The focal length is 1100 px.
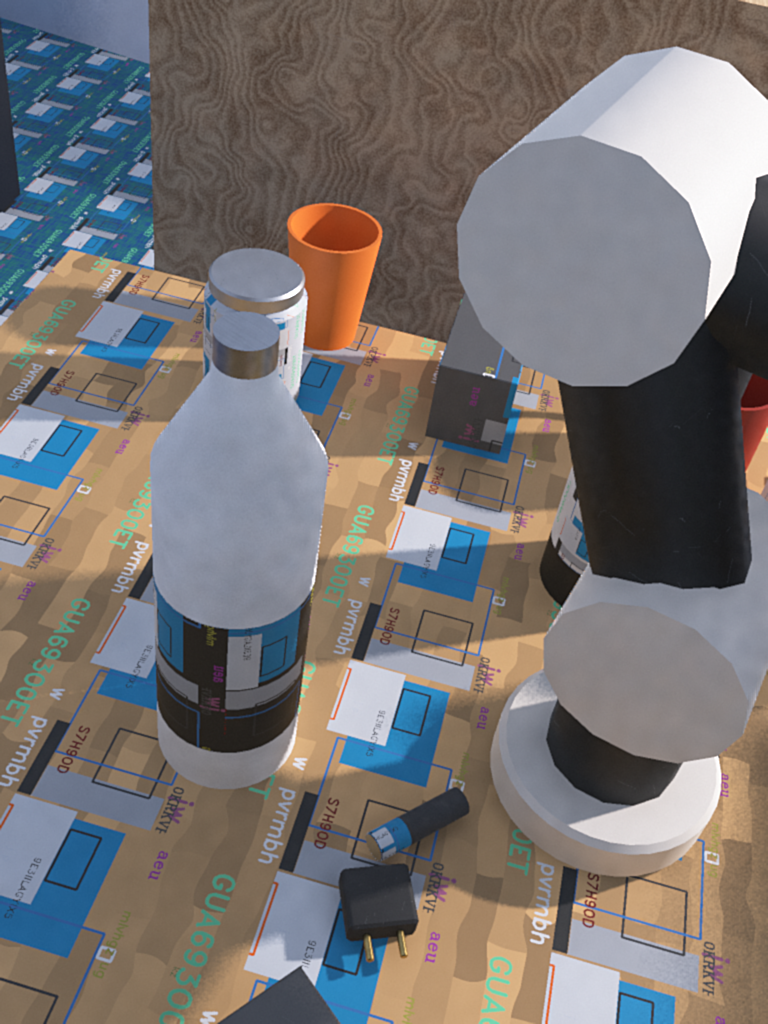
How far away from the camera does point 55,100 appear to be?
3148 mm

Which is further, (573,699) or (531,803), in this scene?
(531,803)

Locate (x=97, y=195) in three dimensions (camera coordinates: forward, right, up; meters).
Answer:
(2.805, -0.733, 0.809)

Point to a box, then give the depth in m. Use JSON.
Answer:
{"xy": [473, 386], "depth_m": 0.895}

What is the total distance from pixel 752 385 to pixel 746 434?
69 mm

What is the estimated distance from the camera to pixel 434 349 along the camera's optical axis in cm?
103.5

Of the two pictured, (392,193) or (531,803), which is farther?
(392,193)

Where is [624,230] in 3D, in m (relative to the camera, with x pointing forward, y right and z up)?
(0.423, 0.093, 0.109)

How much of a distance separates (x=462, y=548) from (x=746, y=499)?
12.91 inches

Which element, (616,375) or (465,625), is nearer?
(616,375)

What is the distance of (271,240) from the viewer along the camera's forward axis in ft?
4.225

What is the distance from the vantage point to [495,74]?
3.602ft

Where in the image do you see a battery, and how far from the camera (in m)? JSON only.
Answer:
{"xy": [417, 824], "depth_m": 0.655}

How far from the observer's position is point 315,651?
0.761 metres

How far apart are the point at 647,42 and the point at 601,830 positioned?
758 millimetres

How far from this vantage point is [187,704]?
2.042 ft

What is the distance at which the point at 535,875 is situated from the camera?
0.660m

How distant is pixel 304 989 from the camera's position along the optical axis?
21.54 inches

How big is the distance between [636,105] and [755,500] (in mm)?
245
